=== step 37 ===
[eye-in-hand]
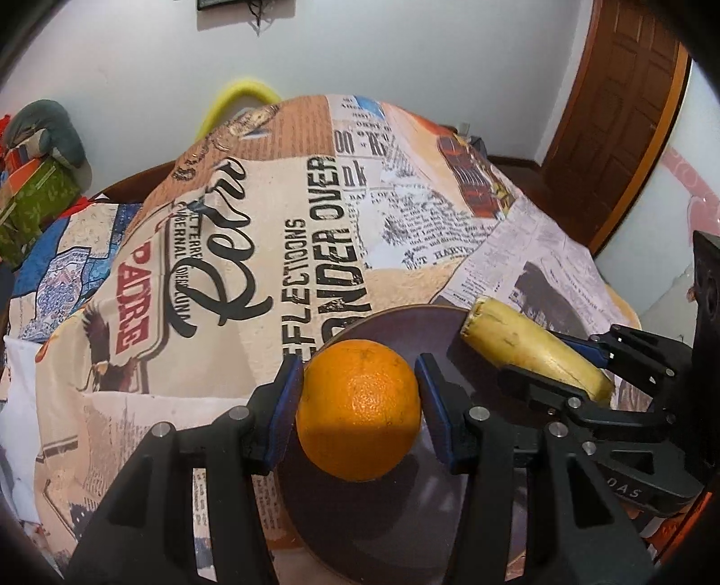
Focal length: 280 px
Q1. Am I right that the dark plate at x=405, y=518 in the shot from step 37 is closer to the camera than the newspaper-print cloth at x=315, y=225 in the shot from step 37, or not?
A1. yep

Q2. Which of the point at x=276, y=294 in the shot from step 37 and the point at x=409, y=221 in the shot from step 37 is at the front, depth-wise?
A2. the point at x=276, y=294 in the shot from step 37

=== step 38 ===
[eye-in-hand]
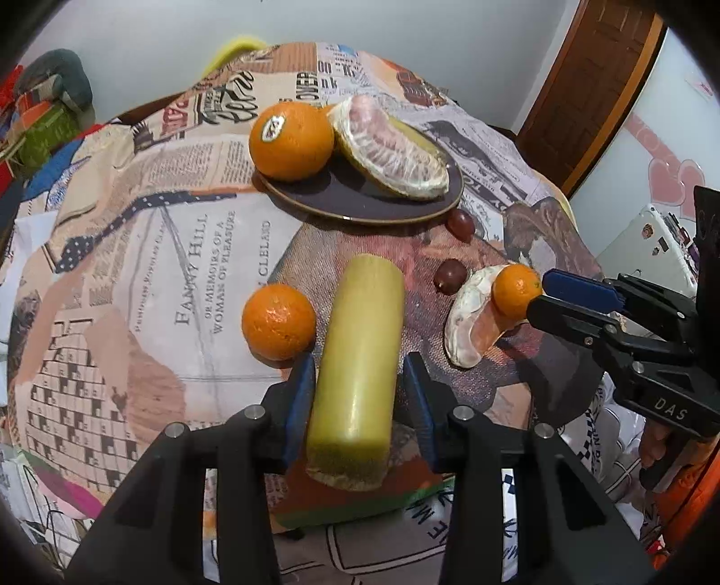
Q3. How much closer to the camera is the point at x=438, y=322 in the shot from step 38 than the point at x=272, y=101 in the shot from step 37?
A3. 82.2 cm

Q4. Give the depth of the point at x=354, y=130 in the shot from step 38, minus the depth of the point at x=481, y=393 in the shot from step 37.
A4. 2.9 cm

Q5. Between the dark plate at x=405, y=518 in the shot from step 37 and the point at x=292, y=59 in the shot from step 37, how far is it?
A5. 139.7 cm

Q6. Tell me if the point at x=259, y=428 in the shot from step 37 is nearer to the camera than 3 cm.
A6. nope

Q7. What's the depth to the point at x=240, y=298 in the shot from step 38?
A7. 14.6 cm

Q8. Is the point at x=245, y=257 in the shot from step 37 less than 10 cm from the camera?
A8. nope

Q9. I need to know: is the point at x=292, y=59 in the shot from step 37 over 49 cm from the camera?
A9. yep

